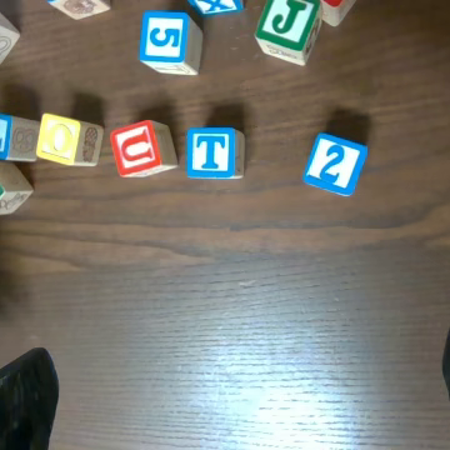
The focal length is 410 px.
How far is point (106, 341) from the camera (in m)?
0.313
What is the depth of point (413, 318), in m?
0.261
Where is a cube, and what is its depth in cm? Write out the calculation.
Position in the image: (171, 38)
Endpoints: (142, 39), (201, 46)
Size in pixels = sqrt((201 - 142)^2 + (46 - 39)^2) = 59 px
Physical size ≈ 3.8 cm
Depth = focal length * physical size / size in pixels = 410 * 3.8 / 59 = 26.4 cm
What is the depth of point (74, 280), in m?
0.313
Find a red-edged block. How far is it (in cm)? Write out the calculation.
Position in the image: (144, 149)
Endpoints: (115, 156), (173, 141)
Size in pixels = sqrt((173 - 115)^2 + (156 - 141)^2) = 60 px
Physical size ≈ 4.0 cm
Depth = focal length * physical size / size in pixels = 410 * 4.0 / 60 = 27.3 cm
